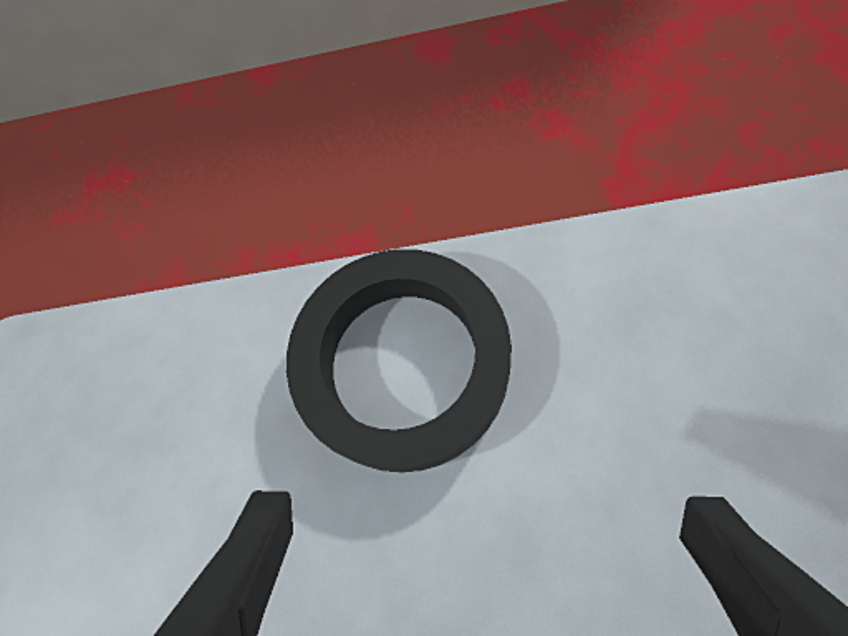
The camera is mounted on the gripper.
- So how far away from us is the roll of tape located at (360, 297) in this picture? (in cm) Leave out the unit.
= 27.0
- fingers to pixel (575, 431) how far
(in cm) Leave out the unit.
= 13.8
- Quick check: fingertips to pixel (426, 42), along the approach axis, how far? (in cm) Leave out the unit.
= 28.7
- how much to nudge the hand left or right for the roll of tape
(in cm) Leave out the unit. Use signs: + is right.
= -4.9
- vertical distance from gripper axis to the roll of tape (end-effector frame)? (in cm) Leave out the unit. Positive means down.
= -1.4
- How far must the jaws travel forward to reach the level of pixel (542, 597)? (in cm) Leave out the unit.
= 7.7
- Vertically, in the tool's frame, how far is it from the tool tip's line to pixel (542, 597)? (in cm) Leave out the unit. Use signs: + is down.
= +10.1
